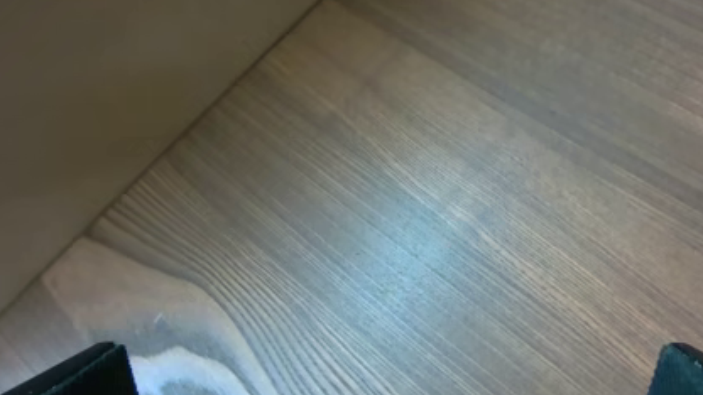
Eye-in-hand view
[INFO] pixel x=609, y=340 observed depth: 0.374m
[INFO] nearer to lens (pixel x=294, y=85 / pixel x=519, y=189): pixel x=519, y=189
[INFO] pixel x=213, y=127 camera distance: 0.525m
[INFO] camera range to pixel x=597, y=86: 0.440m
